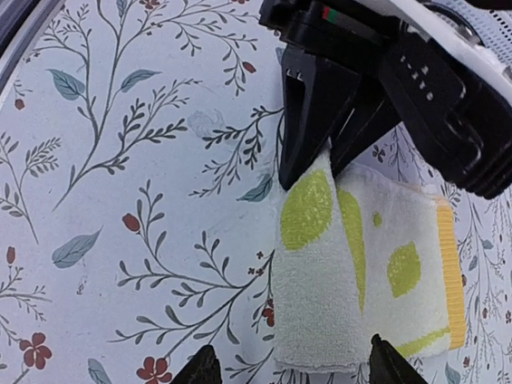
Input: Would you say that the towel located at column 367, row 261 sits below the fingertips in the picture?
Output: no
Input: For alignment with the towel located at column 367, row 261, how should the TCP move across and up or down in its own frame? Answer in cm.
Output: right: 4.5 centimeters, then down: 2.4 centimeters
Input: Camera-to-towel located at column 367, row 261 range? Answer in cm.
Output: 18.2 centimeters
